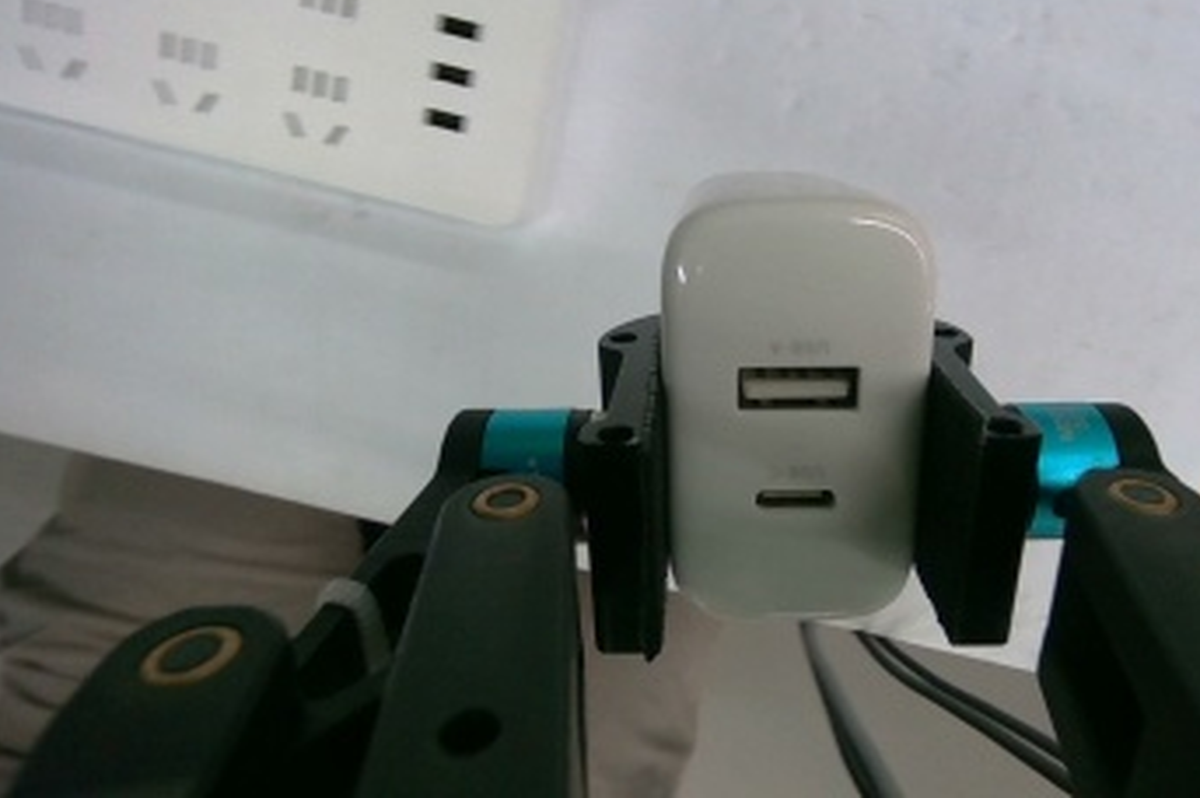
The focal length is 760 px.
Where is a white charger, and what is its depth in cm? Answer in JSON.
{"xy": [799, 278], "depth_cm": 9.0}
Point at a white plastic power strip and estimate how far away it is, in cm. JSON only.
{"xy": [355, 71], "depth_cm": 23.7}
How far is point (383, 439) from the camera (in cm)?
29.9
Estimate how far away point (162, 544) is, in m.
0.448
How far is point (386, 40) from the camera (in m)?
0.235
